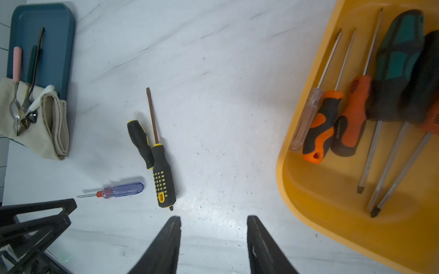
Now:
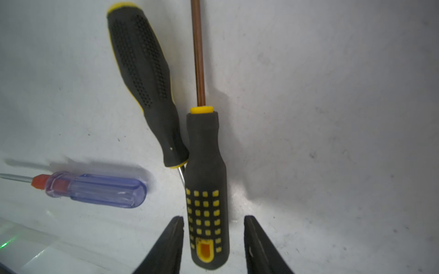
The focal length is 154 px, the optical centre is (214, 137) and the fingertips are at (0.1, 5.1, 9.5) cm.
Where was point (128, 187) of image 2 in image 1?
[135, 184]
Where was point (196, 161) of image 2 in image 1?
[156, 162]
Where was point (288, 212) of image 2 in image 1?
[197, 180]
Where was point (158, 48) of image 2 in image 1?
[141, 129]
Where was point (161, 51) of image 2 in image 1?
[143, 130]
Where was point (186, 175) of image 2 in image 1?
[153, 169]
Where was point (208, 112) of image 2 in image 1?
[159, 145]
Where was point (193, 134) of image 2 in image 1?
[154, 153]
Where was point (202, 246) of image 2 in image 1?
[160, 195]
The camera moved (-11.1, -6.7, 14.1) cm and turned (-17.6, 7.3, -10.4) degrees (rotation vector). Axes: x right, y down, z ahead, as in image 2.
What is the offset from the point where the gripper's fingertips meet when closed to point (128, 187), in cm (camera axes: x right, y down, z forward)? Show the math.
Match in image 1: (135, 184)
Lens distortion: small
With the camera's turn undone = (135, 184) rotated by (17.6, -7.3, 10.4) degrees = (108, 120)
Parallax in y = 120 - 187 = -67 px
Pixels from centre = 120 - 137 = -17 px
Depth = (focal length * move down - pixels from centre * move ahead) / parallax = (154 * (-6.7) - (-17) * 14.1) / (-67) = (-1031.8 - (-239.7)) / (-67) = -792.1 / (-67) = 11.8 cm
Right of the camera ≈ -6.5 cm
Down from the camera ≈ 3.6 cm
Offset = (right, down, depth) - fingertips = (-6.5, 3.6, 11.8) - (0.1, 5.1, 9.5) = (-6.6, -1.5, 2.3) cm
If I closed now, would that point be between the fingertips? no
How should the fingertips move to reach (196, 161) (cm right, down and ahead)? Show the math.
Match in image 1: (156, 162)
Lens distortion: small
With the camera's turn undone = (156, 162) rotated by (17.6, -7.3, 10.4) degrees = (132, 101)
Parallax in x = 132 - 196 = -64 px
Pixels from centre = 132 - 214 = -82 px
Depth = (focal length * move right - pixels from centre * move ahead) / parallax = (154 * (-11.1) - (-82) * 14.1) / (-64) = (-1709.4 - (-1156.2)) / (-64) = -553.2 / (-64) = 8.6 cm
Right of the camera = (x - centre x) * depth / focal length = (196 - 214) * 8.6 / 154 = -1.0 cm
Down from the camera = (y - centre y) * depth / focal length = (161 - 137) * 8.6 / 154 = 1.3 cm
Offset = (right, down, depth) - fingertips = (-1.0, 1.3, 8.6) - (0.1, 5.1, 9.5) = (-1.1, -3.8, -0.9) cm
If I closed now, would that point be between the fingertips? no
